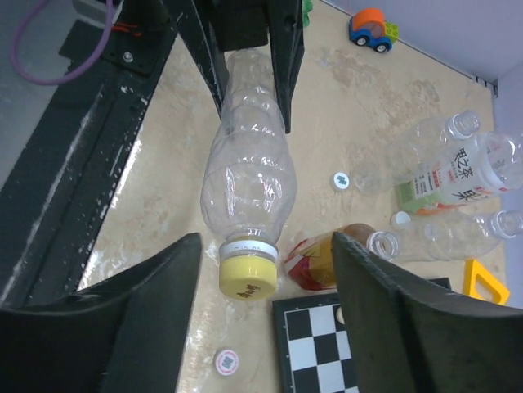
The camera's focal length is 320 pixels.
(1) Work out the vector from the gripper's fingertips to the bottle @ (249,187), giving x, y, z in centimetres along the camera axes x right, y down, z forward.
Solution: (-0.9, -2.5, 2.8)
